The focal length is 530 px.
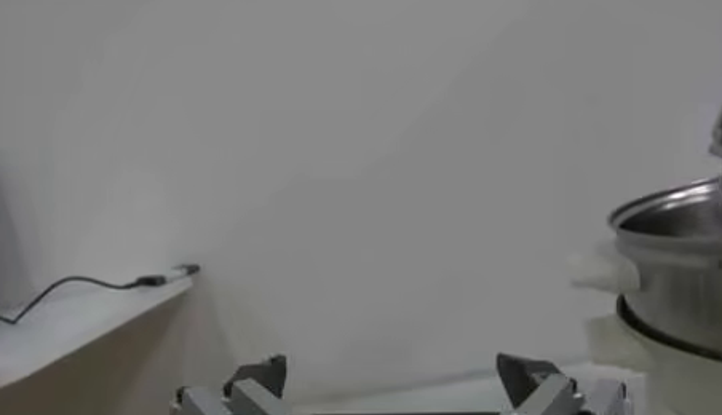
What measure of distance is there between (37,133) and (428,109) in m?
0.551

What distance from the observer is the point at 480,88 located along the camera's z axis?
25.60 inches

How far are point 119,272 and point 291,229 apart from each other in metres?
0.268

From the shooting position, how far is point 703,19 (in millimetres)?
603

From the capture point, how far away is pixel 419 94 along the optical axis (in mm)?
663

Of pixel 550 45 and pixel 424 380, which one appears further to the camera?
pixel 424 380

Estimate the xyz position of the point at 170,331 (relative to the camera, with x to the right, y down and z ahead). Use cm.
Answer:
(-27.6, 17.9, 75.0)

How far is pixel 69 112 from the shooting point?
741mm

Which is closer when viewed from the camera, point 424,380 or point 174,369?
point 424,380

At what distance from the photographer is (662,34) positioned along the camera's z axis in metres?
0.612

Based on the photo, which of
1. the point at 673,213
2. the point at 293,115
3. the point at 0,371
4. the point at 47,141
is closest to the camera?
the point at 0,371

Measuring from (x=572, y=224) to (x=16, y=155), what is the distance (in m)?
0.773

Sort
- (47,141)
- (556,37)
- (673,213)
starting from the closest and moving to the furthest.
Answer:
1. (673,213)
2. (556,37)
3. (47,141)

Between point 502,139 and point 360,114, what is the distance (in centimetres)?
18.1

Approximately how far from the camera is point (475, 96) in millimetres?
652

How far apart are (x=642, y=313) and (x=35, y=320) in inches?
25.05

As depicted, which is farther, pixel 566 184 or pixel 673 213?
pixel 566 184

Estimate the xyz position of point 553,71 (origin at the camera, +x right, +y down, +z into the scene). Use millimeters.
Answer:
(230, -162, 635)

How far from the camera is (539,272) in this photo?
2.168 feet

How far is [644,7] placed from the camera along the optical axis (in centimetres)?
61.2

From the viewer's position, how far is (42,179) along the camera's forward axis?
2.484 ft

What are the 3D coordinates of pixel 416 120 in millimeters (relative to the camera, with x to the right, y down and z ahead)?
(69, -108, 667)

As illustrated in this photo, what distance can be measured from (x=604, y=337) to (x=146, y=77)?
0.638m
